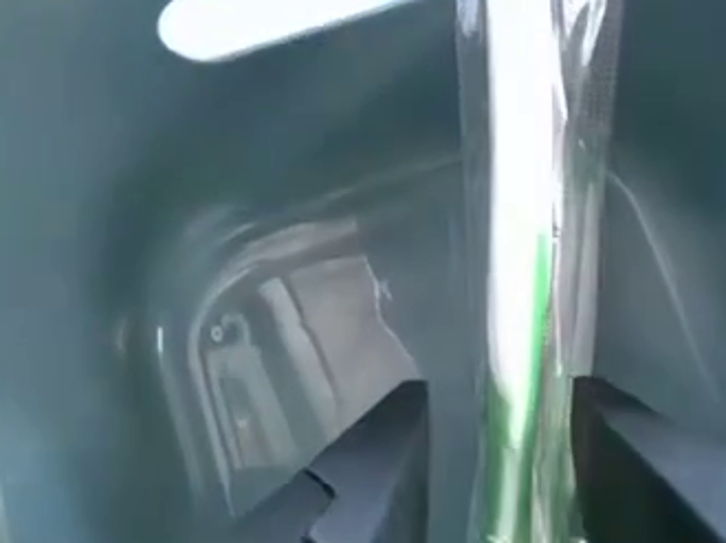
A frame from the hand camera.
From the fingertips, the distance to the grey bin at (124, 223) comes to 7.6 cm.
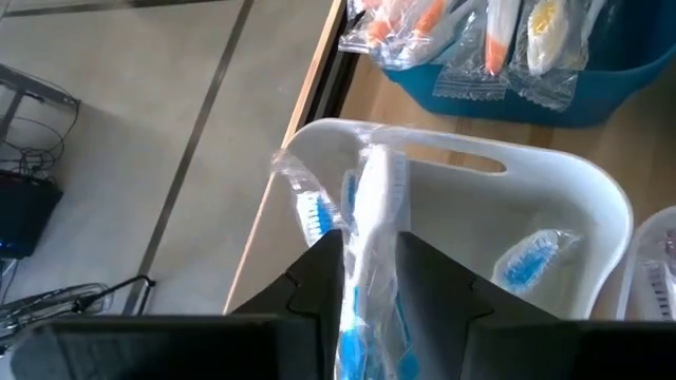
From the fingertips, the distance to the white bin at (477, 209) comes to 9.5 cm.
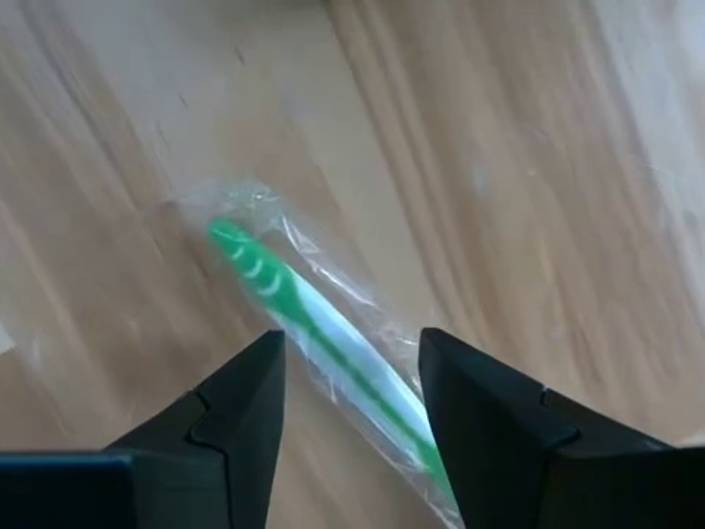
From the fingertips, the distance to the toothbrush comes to 0.9 cm.
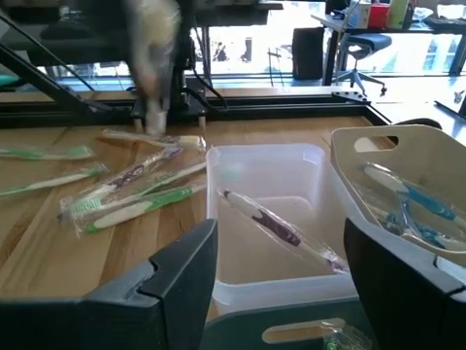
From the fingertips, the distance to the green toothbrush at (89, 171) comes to 37.3 cm.
